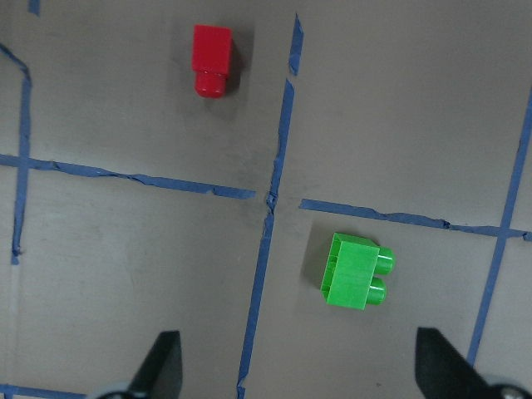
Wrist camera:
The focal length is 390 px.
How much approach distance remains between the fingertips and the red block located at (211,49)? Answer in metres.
Something like 0.183 metres.
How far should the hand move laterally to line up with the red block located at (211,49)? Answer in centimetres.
Probably 6.0 centimetres left.
